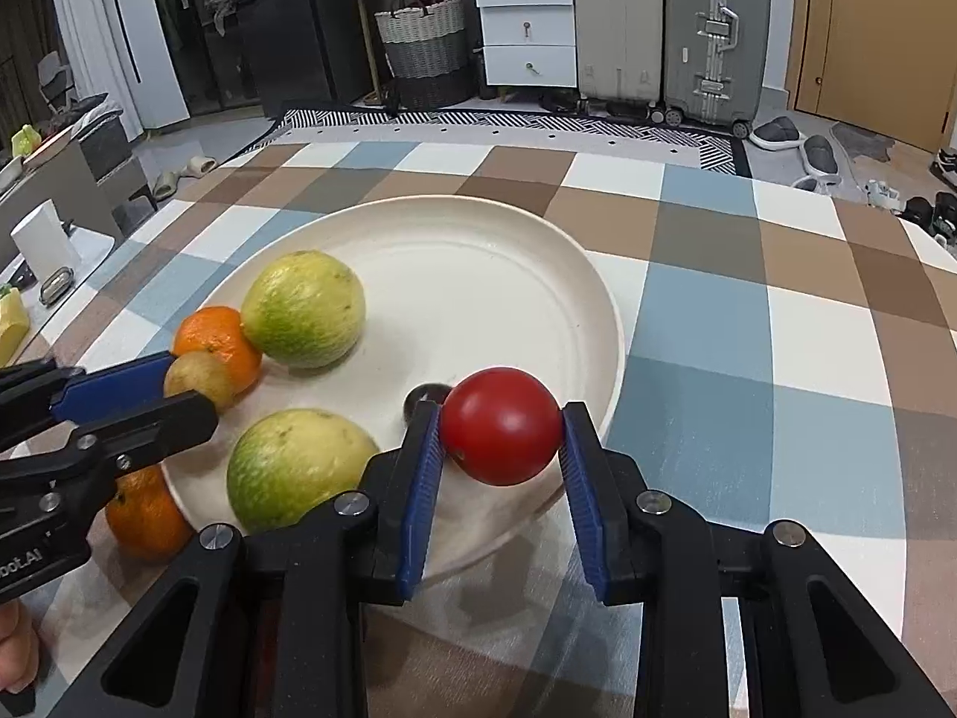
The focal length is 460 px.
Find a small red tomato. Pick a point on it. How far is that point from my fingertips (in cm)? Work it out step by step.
Where the fingertips would meet: at (503, 433), depth ≈ 12.9 cm
Small red tomato: at (501, 421), depth ≈ 10.5 cm
Forward = object depth - fingertip depth = 10.5 - 12.9 = -2.4 cm
Right of the fingertips ≈ -0.1 cm
Down from the fingertips ≈ -1.0 cm
Total distance = √(forward² + right² + down²) = √((-2.4)² + (-0.1)² + (-1.0)²) = 2.6 cm
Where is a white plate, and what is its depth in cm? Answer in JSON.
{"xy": [468, 283], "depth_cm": 21.8}
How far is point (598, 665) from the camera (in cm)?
10.2
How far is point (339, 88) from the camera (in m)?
1.80
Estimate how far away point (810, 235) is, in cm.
23.4
